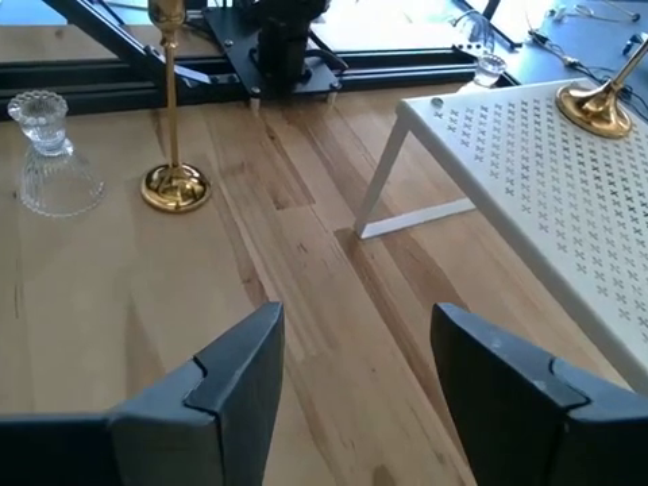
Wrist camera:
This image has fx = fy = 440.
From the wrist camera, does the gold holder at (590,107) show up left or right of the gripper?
right

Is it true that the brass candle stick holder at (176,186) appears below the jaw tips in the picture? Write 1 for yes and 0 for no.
0

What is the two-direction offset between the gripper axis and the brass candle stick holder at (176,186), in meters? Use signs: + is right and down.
(-0.152, 0.040)

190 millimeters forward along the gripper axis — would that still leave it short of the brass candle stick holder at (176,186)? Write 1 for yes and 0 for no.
1

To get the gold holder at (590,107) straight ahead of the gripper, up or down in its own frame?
up

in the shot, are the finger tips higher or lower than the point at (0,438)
higher

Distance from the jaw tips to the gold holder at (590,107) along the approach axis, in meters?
0.279

